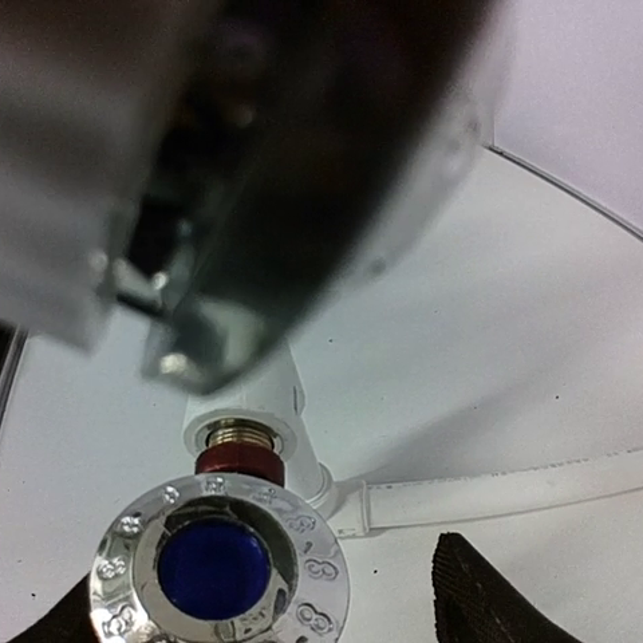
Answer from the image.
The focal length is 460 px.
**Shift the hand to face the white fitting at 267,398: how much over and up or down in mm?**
left by 10 millimetres and up by 0 millimetres

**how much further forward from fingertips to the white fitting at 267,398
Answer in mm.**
59 millimetres

